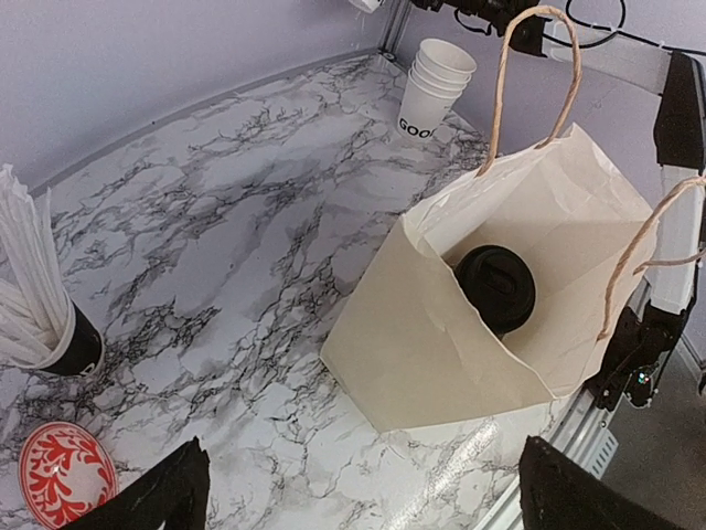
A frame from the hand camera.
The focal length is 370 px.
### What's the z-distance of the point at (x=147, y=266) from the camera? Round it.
40 centimeters.

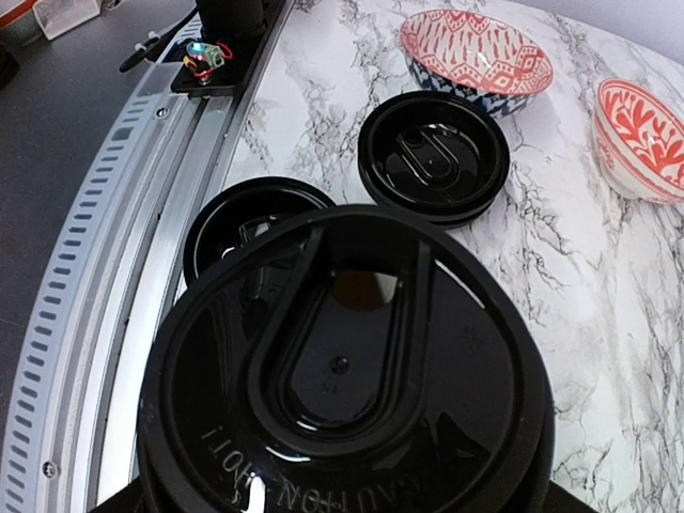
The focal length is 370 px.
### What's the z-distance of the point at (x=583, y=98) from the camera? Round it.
29 centimeters.

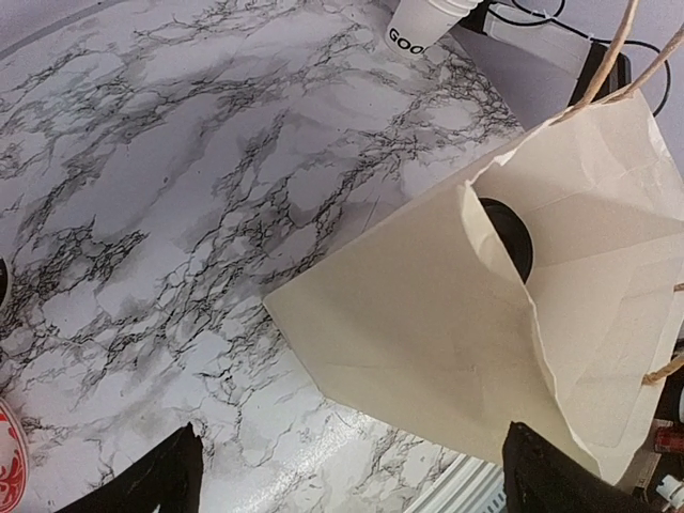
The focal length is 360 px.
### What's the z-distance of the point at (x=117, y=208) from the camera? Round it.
29 centimeters.

